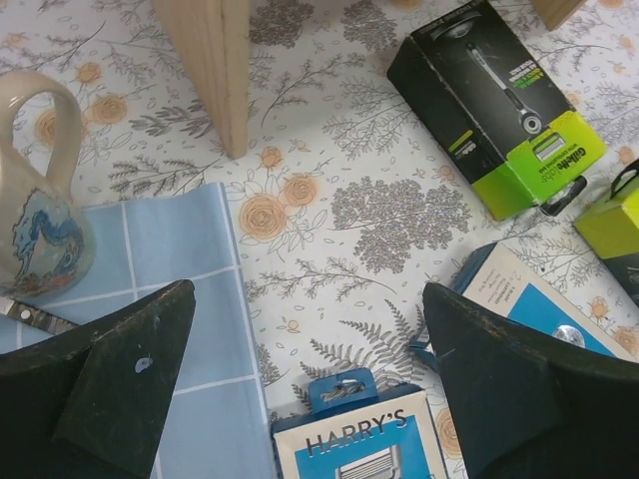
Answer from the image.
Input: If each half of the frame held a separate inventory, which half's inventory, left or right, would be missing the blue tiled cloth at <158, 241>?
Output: right
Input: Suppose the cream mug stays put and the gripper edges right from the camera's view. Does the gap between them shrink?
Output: no
